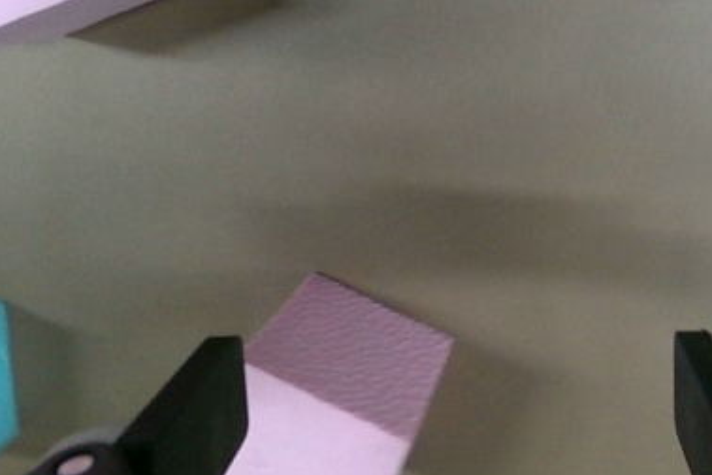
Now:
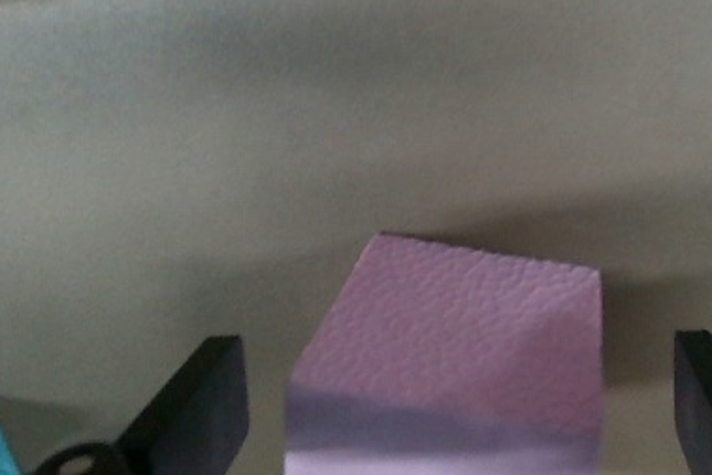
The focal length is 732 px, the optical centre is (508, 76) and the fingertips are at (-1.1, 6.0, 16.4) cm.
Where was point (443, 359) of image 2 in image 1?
[333, 370]
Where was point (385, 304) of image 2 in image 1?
[307, 324]
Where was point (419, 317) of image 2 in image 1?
[326, 339]
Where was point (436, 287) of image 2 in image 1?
[342, 321]
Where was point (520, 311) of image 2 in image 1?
[391, 353]
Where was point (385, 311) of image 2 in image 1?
[306, 329]
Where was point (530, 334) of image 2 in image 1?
[392, 369]
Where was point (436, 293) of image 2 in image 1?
[341, 325]
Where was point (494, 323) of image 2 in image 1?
[372, 356]
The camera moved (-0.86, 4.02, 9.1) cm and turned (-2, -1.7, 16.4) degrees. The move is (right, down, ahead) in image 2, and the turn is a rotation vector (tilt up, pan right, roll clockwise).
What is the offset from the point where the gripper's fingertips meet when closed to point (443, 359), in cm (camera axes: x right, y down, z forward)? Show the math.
Same point in image 1: (333, 370)
Lens distortion: small, but the shift is too small to rely on once the turn is undone
Estimated depth: about 14.7 cm
Right of the camera = (x - centre x) * depth / focal length = (443 - 508) * 14.7 / 732 = -1.3 cm
Down from the camera = (y - centre y) * depth / focal length = (359 - 76) * 14.7 / 732 = 5.7 cm
Offset = (right, down, depth) - fingertips = (-1.3, 5.7, 14.7) - (-1.1, 6.0, 16.4) = (-0.2, -0.3, -1.7) cm
If I closed now, would that point be between the fingertips? yes
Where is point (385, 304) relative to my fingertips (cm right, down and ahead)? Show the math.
Same point in image 1: (307, 324)
Lens distortion: small
With the camera's turn undone = (307, 324) rotated by (2, 1.7, -16.4) degrees = (405, 337)
Shift in y = 337 - 304 = 33 px
Pixels from centre = 337 - 76 = 261 px
Depth = (focal length * move down - pixels from centre * move ahead) / shift = (732 * 4.02 - 261 * 9.1) / 33 = (2942.64 - 2375.1) / 33 = 567.54 / 33 = 17.2 cm
Right of the camera = (x - centre x) * depth / focal length = (385 - 508) * 17.2 / 732 = -2.9 cm
Down from the camera = (y - centre y) * depth / focal length = (304 - 76) * 17.2 / 732 = 5.4 cm
Offset = (right, down, depth) - fingertips = (-2.9, 5.4, 17.2) - (-1.1, 6.0, 16.4) = (-1.8, -0.6, 0.8) cm
If I closed now, would that point be between the fingertips? maybe
